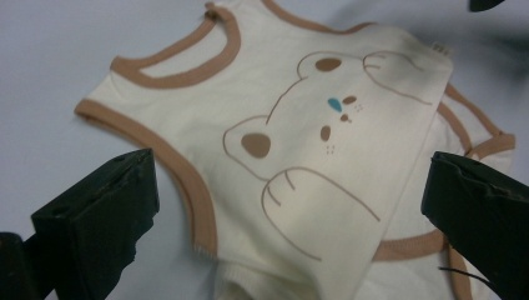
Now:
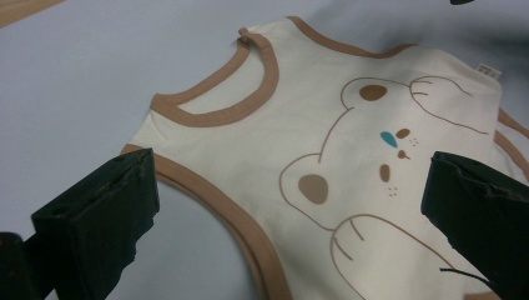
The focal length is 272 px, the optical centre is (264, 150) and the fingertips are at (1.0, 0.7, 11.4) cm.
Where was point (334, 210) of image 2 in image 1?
[273, 163]
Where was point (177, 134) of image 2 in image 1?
[135, 94]
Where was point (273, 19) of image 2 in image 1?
out of view
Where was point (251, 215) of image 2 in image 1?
[192, 164]
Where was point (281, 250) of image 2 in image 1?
[214, 194]
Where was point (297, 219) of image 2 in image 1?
[235, 169]
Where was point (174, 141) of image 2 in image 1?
[131, 100]
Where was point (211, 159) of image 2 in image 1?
[164, 116]
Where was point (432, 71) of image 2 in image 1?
[387, 47]
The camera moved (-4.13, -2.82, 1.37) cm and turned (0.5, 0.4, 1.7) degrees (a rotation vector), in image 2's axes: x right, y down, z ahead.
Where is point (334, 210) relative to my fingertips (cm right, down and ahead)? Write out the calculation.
Same point in image 1: (273, 163)
Lens distortion: small
Corrected for the turn = (273, 163) rotated by (-0.5, -0.4, -1.7) degrees = (272, 165)
Shift in x = 272 - 334 = -62 px
Pixels from centre = 272 - 264 = 8 px
Depth = (focal length * move right - pixels from centre * move ahead) / shift = (272 * (-4.13) - 8 * 1.37) / (-62) = (-1123.36 - 10.96) / (-62) = -1134.32 / (-62) = 18.3 cm
Right of the camera = (x - centre x) * depth / focal length = (334 - 264) * 18.3 / 272 = 4.7 cm
Down from the camera = (y - centre y) * depth / focal length = (210 - 150) * 18.3 / 272 = 4.0 cm
Offset = (right, down, depth) - fingertips = (4.7, 4.0, 18.3) - (1.0, 0.7, 11.4) = (3.7, 3.3, 6.9) cm
Between the fingers? no
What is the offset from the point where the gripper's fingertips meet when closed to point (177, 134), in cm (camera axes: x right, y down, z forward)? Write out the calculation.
Same point in image 1: (135, 94)
Lens distortion: small
Corrected for the turn = (135, 94) rotated by (-0.5, -0.4, -1.7) degrees = (131, 100)
Shift in x = 131 - 177 = -46 px
Pixels from centre = 131 - 264 = -133 px
Depth = (focal length * move right - pixels from centre * move ahead) / shift = (272 * (-4.13) - (-133) * 1.37) / (-46) = (-1123.36 - (-182.21)) / (-46) = -941.15 / (-46) = 20.5 cm
Right of the camera = (x - centre x) * depth / focal length = (177 - 264) * 20.5 / 272 = -6.6 cm
Down from the camera = (y - centre y) * depth / focal length = (134 - 150) * 20.5 / 272 = -1.2 cm
Offset = (right, down, depth) - fingertips = (-6.6, -1.2, 20.5) - (1.0, 0.7, 11.4) = (-7.6, -1.9, 9.1) cm
Between the fingers? no
